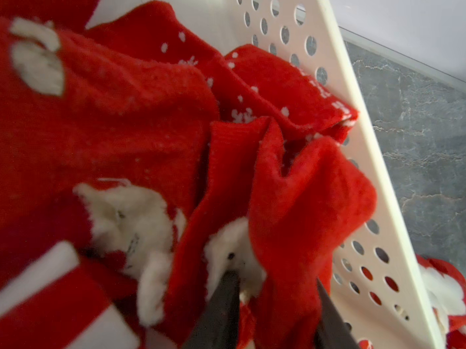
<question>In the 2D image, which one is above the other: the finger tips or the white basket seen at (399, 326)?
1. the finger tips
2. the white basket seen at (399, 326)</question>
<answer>1</answer>
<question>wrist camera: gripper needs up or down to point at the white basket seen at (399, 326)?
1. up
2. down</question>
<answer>2</answer>
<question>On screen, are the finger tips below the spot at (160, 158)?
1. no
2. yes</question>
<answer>2</answer>
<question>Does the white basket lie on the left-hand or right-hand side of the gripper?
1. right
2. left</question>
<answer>1</answer>
